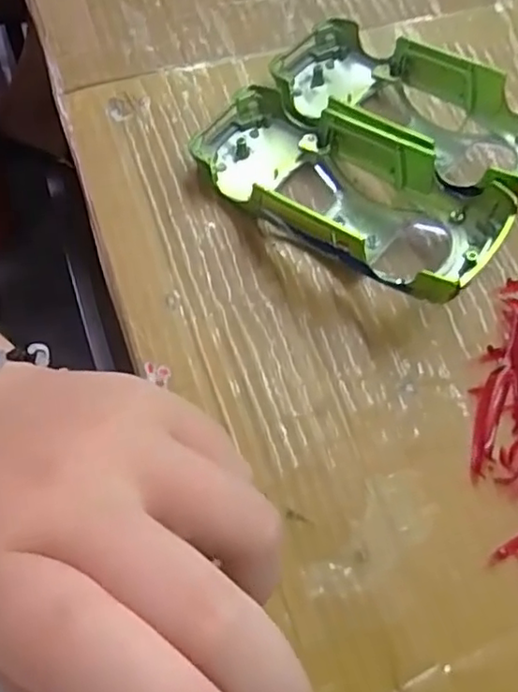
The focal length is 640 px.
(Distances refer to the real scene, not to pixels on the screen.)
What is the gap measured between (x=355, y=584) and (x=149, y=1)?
0.301 meters

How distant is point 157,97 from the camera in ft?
1.006

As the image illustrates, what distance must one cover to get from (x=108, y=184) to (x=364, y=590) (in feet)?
0.660

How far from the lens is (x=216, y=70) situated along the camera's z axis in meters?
0.321

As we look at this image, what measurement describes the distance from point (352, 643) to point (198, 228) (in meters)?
0.175

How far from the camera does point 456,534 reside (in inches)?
9.99

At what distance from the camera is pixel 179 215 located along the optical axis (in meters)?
0.284

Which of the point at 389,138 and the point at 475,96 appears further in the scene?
the point at 475,96

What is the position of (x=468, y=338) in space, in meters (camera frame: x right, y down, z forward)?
(0.088, -0.003, 0.287)

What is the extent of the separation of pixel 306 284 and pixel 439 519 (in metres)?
0.109

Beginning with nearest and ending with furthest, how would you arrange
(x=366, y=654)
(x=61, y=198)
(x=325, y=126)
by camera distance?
(x=366, y=654) < (x=325, y=126) < (x=61, y=198)

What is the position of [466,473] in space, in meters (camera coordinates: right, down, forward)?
(0.080, 0.050, 0.263)

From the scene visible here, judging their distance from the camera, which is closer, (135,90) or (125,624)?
(125,624)

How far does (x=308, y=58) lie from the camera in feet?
1.073

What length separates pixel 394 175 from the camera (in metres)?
0.291

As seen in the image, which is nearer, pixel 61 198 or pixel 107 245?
pixel 107 245

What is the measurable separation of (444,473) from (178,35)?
24.7 centimetres

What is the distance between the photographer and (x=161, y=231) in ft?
0.917

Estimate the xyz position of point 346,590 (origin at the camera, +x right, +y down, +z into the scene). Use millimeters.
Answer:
(30, 88, 237)

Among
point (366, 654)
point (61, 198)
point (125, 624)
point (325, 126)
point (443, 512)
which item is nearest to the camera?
point (125, 624)

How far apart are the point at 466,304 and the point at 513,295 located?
20mm

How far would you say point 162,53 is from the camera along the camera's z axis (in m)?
0.320

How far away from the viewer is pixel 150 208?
28.3cm
